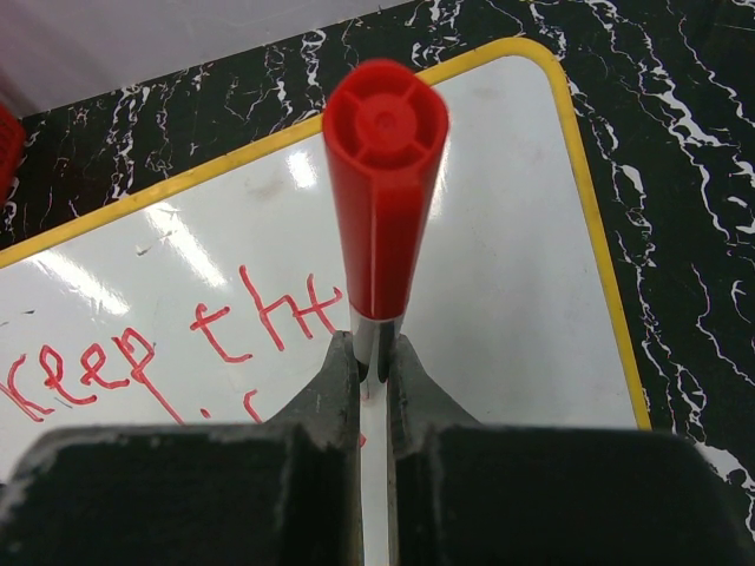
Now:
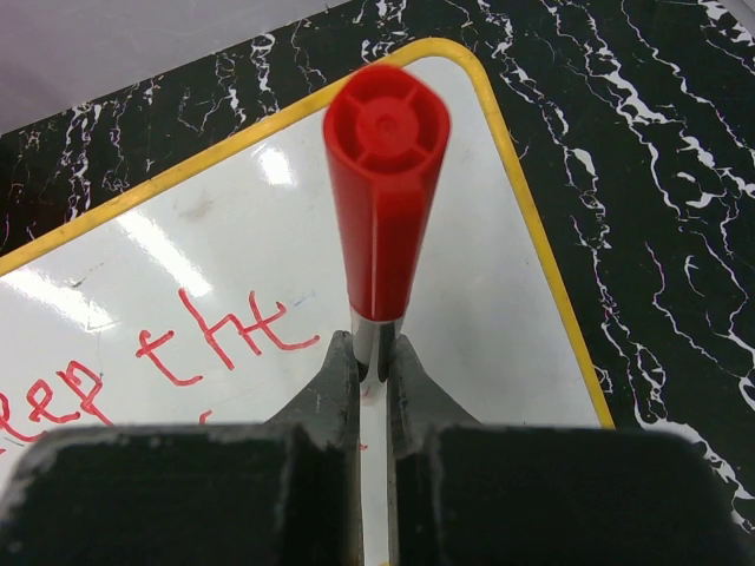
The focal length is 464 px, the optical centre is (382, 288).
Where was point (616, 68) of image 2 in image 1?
[670, 89]
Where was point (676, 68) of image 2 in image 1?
[732, 93]
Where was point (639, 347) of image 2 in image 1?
[680, 368]
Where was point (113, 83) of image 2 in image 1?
[164, 67]
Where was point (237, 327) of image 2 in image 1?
[292, 308]
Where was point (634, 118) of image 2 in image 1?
[686, 139]
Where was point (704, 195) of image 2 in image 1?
[754, 221]
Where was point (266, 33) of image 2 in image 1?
[317, 29]
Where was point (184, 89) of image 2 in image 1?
[233, 77]
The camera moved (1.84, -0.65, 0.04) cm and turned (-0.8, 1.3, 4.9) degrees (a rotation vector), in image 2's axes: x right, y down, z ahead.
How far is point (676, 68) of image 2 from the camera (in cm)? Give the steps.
In image 1: (732, 93)
Lens distortion: small
Corrected for the turn = (732, 93) rotated by (0.8, -1.3, -4.9) degrees = (700, 60)
Parallax in x = 700 − 676 = 24 px
Pixels from centre = 700 − 382 = 318 px
Depth = (focal length × move right − pixels from centre × move ahead) ÷ parallax = (464 × 1.84 − 318 × 0.04) ÷ 24 = (853.76 − 12.72) ÷ 24 = 841.04 ÷ 24 = 35.0 cm
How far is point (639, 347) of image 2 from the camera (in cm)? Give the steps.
In image 1: (680, 368)
Lens distortion: small
Corrected for the turn = (680, 368) rotated by (0.8, -1.3, -4.9) degrees = (670, 335)
Parallax in x = 670 − 639 = 31 px
Pixels from centre = 670 − 382 = 288 px
Depth = (focal length × move right − pixels from centre × move ahead) ÷ parallax = (464 × 1.84 − 288 × 0.04) ÷ 31 = (853.76 − 11.52) ÷ 31 = 842.24 ÷ 31 = 27.2 cm
